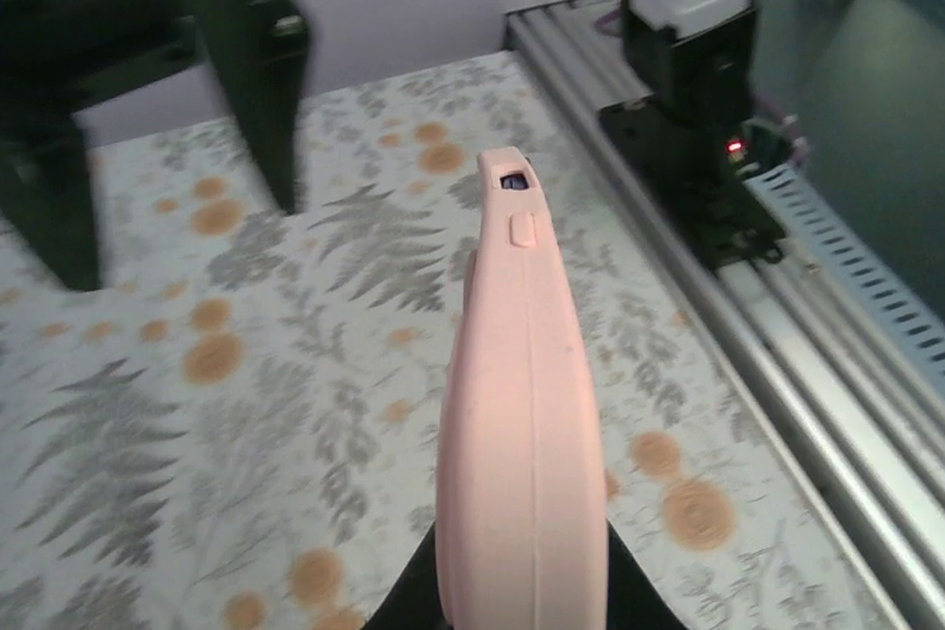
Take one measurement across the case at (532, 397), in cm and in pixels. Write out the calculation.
Real size ≈ 1.7 cm
Edges: (447, 397), (594, 397)
Size in pixels = 594 − 447 = 147 px
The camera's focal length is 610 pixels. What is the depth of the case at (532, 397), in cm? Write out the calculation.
Distance from the camera = focal length × real size / size in pixels = 610 × 1.7 / 147 = 7.1 cm
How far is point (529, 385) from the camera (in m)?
0.069
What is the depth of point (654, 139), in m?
0.491
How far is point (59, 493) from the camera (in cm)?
36.2
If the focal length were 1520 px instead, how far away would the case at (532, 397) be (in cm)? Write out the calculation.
Distance from the camera = focal length × real size / size in pixels = 1520 × 1.7 / 147 = 17.6 cm
